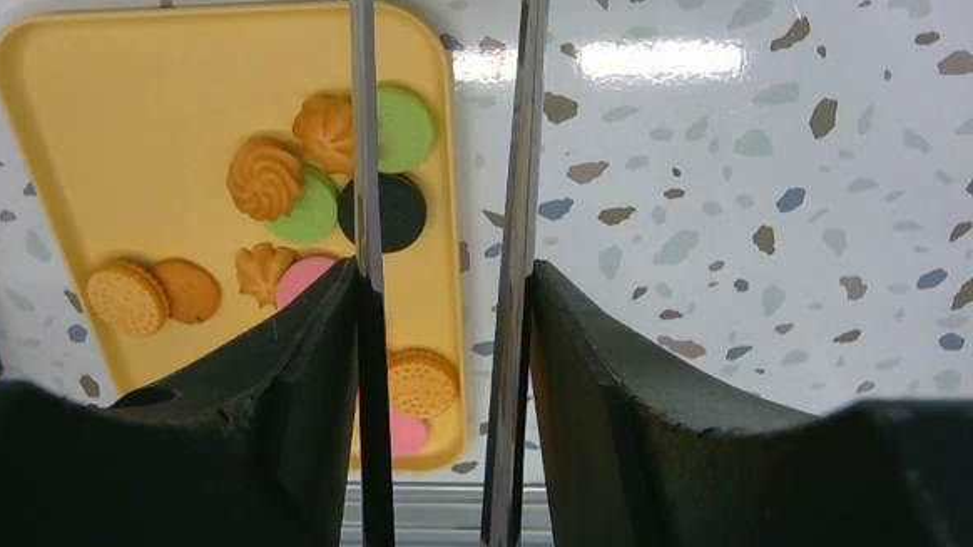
Interpolating halfway from the black cookie at (402, 206) toward the orange cookie at (194, 293), is the new point to the right or left of where you started?
=> left
If a box is put right beside the black cookie at (402, 206) on its right-hand side in the picture, is it horizontally closer to the orange cookie at (194, 293) than the black cookie at (402, 206) is?
=> no
Does dragging the orange swirl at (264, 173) rightward take it away from the middle of the image?
=> no
For someone looking through this camera's viewfinder, is the orange swirl on their left or right?
=> left
